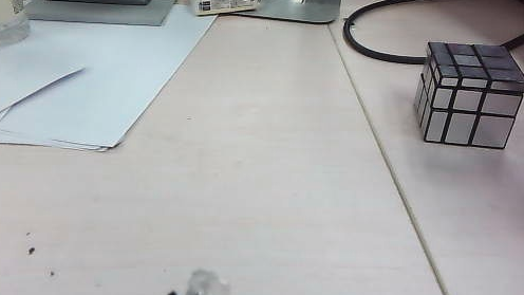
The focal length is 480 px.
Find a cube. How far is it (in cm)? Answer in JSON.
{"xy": [472, 87], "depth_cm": 33.6}
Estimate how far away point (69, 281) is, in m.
0.26
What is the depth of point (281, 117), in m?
0.40
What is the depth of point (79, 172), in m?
0.34
